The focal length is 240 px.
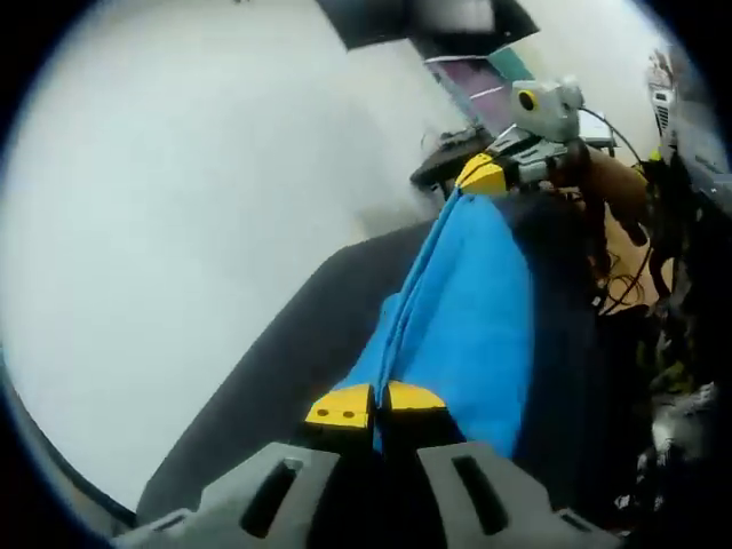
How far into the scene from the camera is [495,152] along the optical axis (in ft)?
0.736

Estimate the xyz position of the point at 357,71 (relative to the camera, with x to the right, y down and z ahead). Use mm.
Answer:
(-81, -1167, 1022)

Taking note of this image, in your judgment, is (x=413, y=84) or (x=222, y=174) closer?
(x=222, y=174)

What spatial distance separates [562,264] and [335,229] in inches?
29.28

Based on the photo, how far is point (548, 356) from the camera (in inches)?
6.41

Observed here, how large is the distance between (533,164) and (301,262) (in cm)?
68.3

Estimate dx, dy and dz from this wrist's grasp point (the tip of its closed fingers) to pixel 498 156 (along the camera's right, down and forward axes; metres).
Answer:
(0.144, -0.184, 0.096)

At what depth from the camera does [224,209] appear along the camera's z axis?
576 mm

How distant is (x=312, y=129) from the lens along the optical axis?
0.813 metres

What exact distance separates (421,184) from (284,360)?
1.170 m

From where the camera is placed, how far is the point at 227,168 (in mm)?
579

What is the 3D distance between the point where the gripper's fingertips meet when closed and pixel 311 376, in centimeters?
25.0

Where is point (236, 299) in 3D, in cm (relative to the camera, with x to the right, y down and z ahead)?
(-36.7, 6.4, 58.3)

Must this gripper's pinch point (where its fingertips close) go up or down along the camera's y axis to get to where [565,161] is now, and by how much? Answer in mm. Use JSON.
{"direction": "up", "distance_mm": 172}

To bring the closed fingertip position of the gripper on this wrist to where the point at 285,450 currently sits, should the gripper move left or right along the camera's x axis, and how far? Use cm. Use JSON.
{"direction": "left", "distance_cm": 2.3}

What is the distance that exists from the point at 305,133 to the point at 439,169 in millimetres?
705

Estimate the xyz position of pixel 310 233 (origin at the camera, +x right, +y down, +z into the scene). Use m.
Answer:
(-0.202, -0.138, 0.779)

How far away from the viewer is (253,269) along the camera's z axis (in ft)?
2.065

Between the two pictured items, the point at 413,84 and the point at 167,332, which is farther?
the point at 413,84

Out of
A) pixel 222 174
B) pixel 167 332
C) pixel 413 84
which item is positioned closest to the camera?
pixel 167 332

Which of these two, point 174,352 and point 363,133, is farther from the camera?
point 363,133

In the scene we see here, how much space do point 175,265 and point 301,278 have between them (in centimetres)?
39.1

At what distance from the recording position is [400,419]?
7.6cm

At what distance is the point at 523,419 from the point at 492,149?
0.905 feet

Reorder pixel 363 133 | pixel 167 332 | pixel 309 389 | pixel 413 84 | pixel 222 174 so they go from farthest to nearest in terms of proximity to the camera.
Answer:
pixel 413 84
pixel 363 133
pixel 222 174
pixel 167 332
pixel 309 389

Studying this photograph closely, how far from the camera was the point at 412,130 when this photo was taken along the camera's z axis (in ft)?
4.250

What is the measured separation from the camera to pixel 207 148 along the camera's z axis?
1.733 feet
